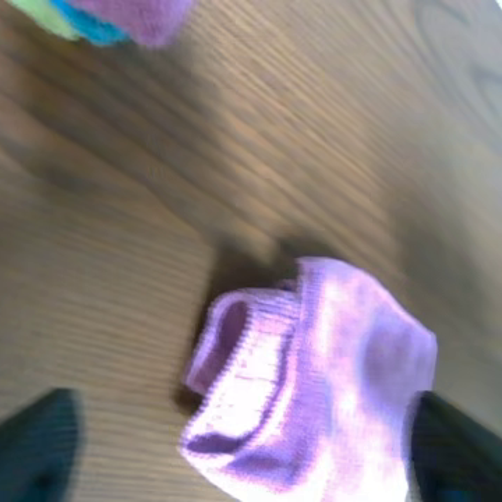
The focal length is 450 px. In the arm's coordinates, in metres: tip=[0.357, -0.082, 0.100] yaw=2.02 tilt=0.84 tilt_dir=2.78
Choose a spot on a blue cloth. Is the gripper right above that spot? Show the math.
Blue cloth: at (94, 29)
Where the gripper would land: (60, 352)
Gap right in the picture ≈ 0.001 m
Gap up in the picture ≈ 0.126 m
Picture right, in the arm's axes = (cos(yaw), sin(yaw)) = (cos(2.02), sin(2.02)) = (-0.434, 0.901)
Picture up, in the arm's axes = (-sin(yaw), cos(yaw)) = (-0.901, -0.434)
Move = gap right · picture right + gap up · picture up = 0.001 · (-0.434, 0.901) + 0.126 · (-0.901, -0.434) = (-0.114, -0.054) m
Target = tip + move = (0.357, -0.082) + (-0.114, -0.054) = (0.243, -0.136) m
Distance to move = √((-0.114)² + (-0.054)²) = 0.126 m
Lined up (within 0.02 m)? 0.126 ≥ 0.02, so no
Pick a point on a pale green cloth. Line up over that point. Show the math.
Pale green cloth: at (60, 28)
Where the gripper would land: (60, 352)
Gap right in the picture ≈ -0.007 m
Gap up in the picture ≈ 0.130 m
Picture right, in the arm's axes = (cos(yaw), sin(yaw)) = (cos(2.02), sin(2.02)) = (-0.434, 0.901)
Picture up, in the arm's axes = (-sin(yaw), cos(yaw)) = (-0.901, -0.434)
Move = gap right · picture right + gap up · picture up = -0.007 · (-0.434, 0.901) + 0.130 · (-0.901, -0.434) = (-0.114, -0.063) m
Target = tip + move = (0.357, -0.082) + (-0.114, -0.063) = (0.243, -0.145) m
Distance to move = √((-0.114)² + (-0.063)²) = 0.130 m
Lined up to begin with (within 0.02 m)? 0.130 ≥ 0.02, so no
